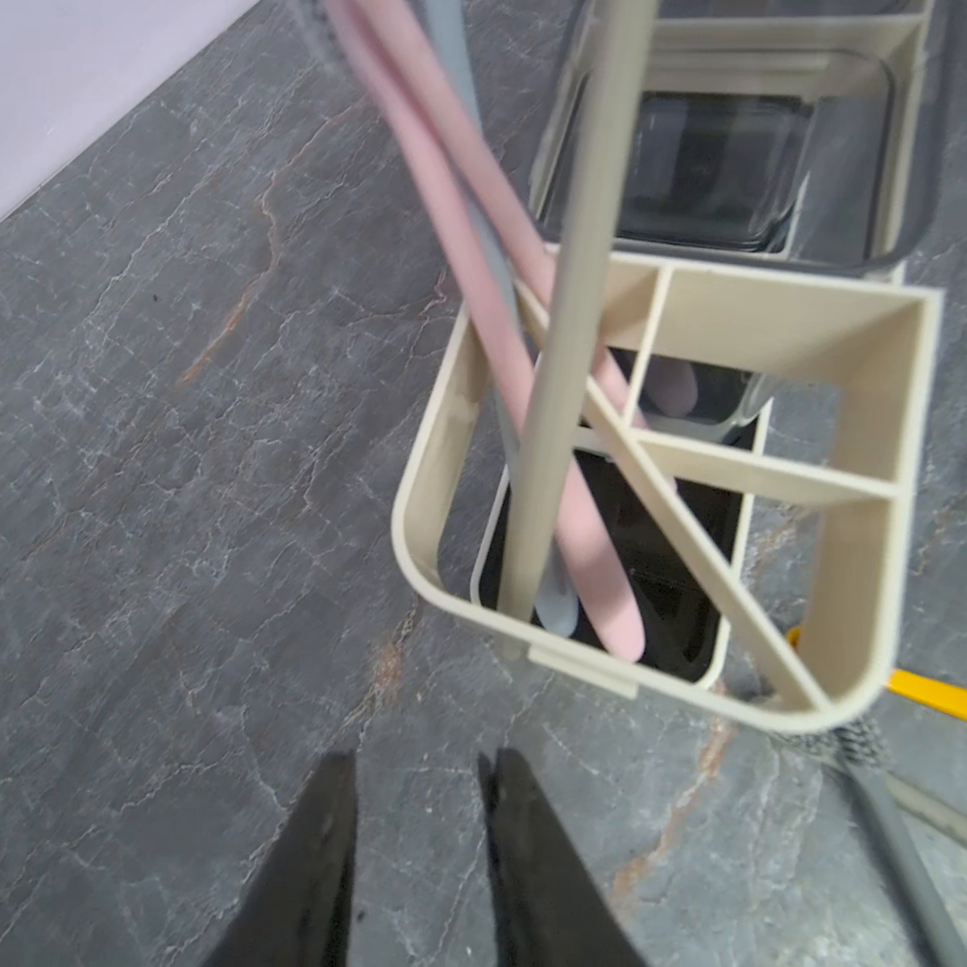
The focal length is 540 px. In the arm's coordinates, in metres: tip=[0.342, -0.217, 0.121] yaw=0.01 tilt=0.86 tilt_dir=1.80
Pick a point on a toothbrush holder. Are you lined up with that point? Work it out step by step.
Toothbrush holder: pixel (869, 545)
Where the gripper would land if lowered vertically: (482, 740)
Offset right in the image ≈ 0.076 m
Offset up in the image ≈ 0.034 m
Image right, in the arm's axes = (cos(yaw), sin(yaw)) = (cos(0.01), sin(0.01)) = (1.000, 0.010)
Image up, in the arm's axes = (-sin(yaw), cos(yaw)) = (-0.010, 1.000)
Move = offset right × image right + offset up × image up = 0.076 × (1.000, 0.010) + 0.034 × (-0.010, 1.000) = (0.076, 0.035) m
Target = tip + move = (0.342, -0.217) + (0.076, 0.035) = (0.418, -0.182) m
Length of the move = √(0.076² + 0.035²) = 0.084 m
Lined up (within 0.02 m)? 0.084 ≥ 0.02, so no
